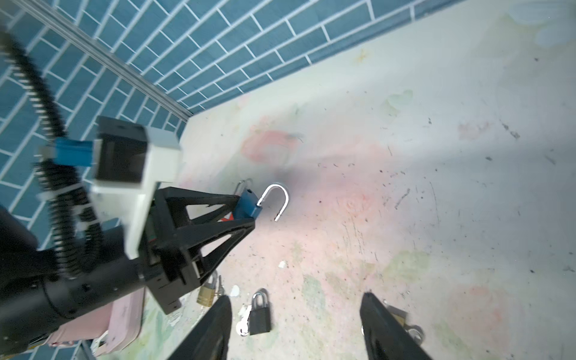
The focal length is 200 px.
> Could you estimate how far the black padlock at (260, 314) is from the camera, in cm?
28 centimeters from the camera.
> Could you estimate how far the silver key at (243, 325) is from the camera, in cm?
30 centimeters from the camera.
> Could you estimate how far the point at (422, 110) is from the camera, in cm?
28 centimeters from the camera.
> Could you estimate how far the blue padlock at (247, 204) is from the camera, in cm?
23 centimeters from the camera.
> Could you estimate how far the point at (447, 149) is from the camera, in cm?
24 centimeters from the camera.
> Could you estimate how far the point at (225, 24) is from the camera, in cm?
46 centimeters from the camera.
